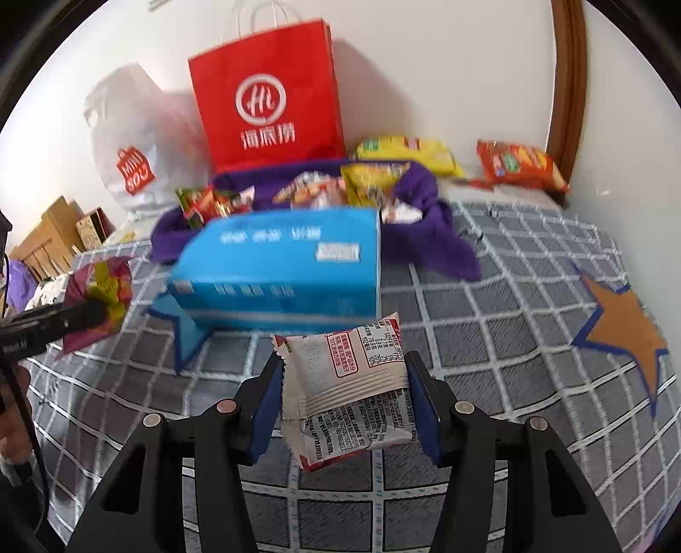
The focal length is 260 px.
The spot at pixel (287, 396) is at a depth of 10.2cm.
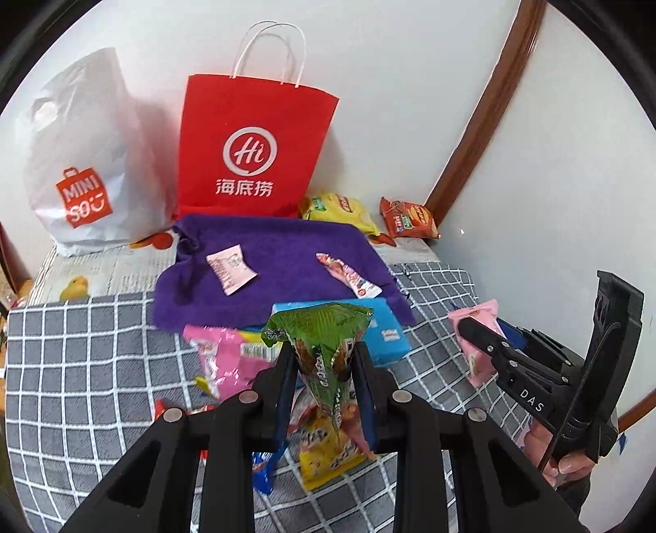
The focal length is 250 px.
The spot at pixel (228, 249) is at a depth of 36.6cm.
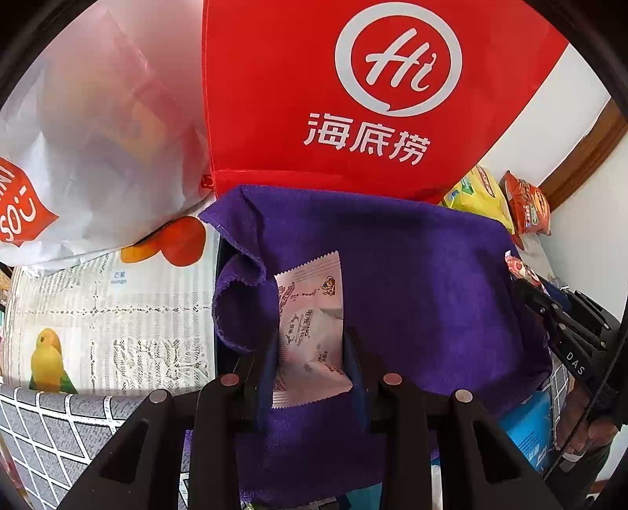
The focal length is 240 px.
The spot at pixel (384, 162) is at a depth of 16.7cm.
